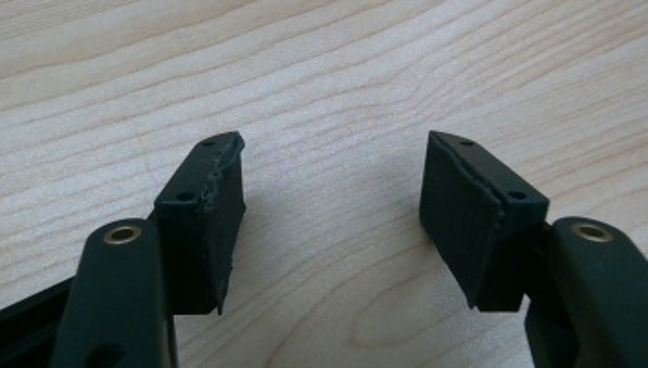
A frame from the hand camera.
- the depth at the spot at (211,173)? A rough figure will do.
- 0.08 meters
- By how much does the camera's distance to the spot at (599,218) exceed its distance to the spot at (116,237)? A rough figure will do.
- 0.04 meters
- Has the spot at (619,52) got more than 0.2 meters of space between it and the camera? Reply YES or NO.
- NO
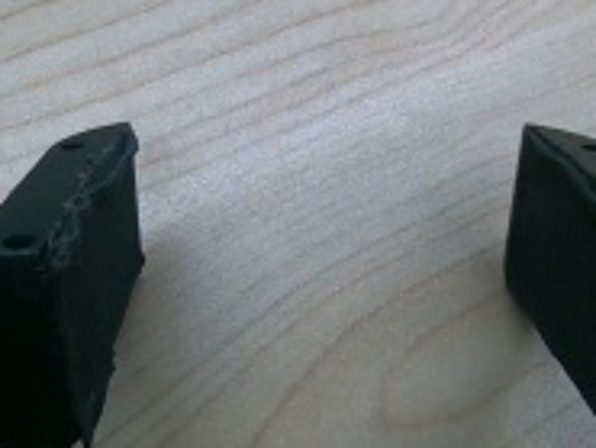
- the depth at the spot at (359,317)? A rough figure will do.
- 0.10 meters
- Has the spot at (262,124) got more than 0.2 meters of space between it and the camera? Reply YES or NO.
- NO
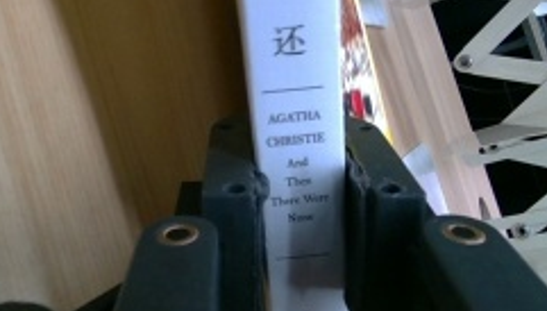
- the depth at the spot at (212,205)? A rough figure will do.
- 0.08 meters
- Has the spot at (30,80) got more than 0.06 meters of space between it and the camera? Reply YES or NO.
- YES
